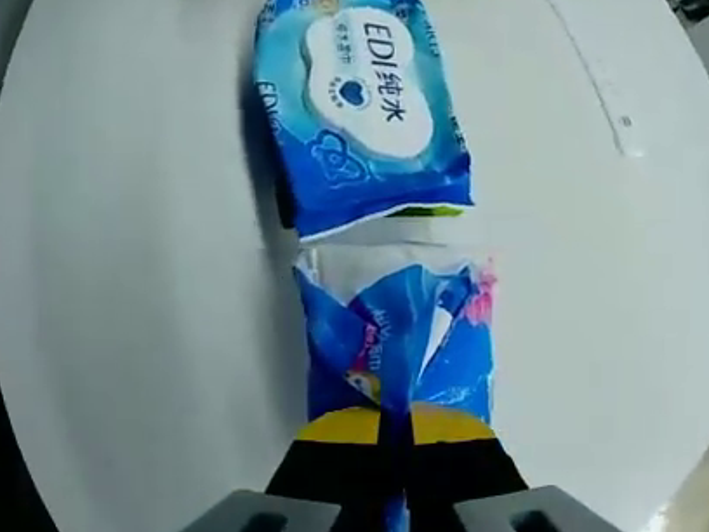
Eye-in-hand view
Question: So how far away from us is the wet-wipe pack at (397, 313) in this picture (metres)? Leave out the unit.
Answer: 0.116

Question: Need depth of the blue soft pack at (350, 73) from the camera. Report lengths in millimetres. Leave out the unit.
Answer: 186

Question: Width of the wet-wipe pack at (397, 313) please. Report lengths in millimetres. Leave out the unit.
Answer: 68

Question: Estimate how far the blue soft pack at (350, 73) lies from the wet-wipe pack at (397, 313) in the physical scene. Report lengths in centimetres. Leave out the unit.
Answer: 13.8

